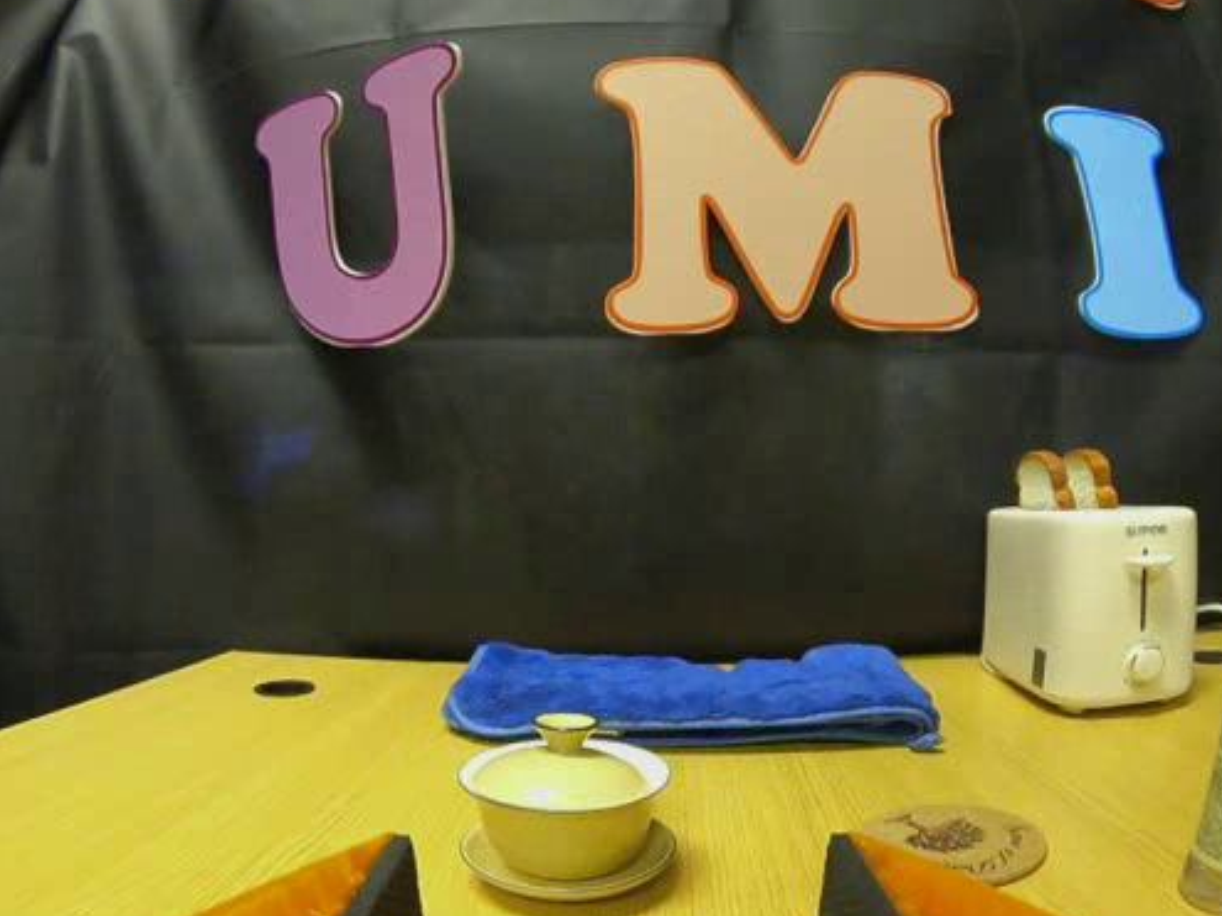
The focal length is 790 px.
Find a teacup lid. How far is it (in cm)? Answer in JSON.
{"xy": [556, 774], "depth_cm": 28.3}
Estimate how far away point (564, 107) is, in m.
0.661
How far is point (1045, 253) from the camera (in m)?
0.659
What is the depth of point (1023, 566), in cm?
54.5
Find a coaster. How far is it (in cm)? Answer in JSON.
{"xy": [983, 843], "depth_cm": 29.7}
